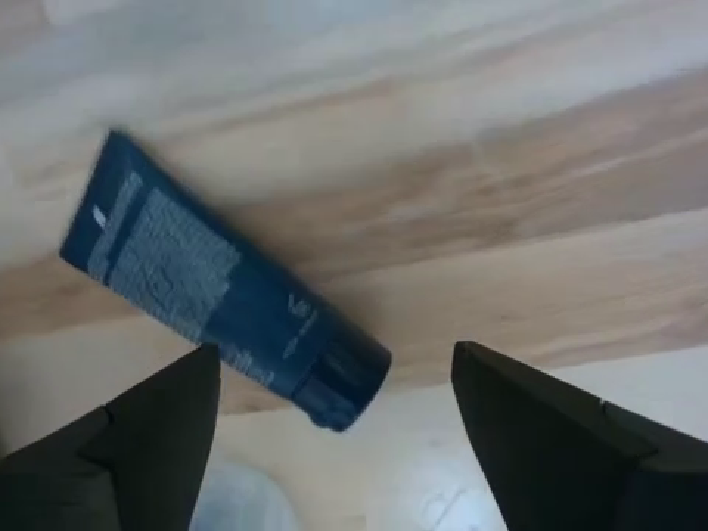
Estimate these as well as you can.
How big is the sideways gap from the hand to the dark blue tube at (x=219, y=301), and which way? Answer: Left by 0.034 metres
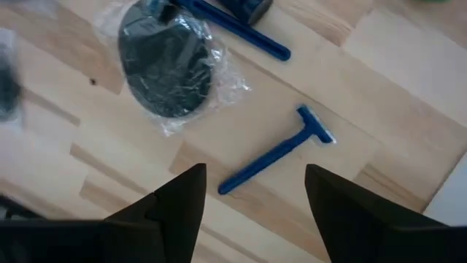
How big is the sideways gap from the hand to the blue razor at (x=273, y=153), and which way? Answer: Right by 0.025 metres
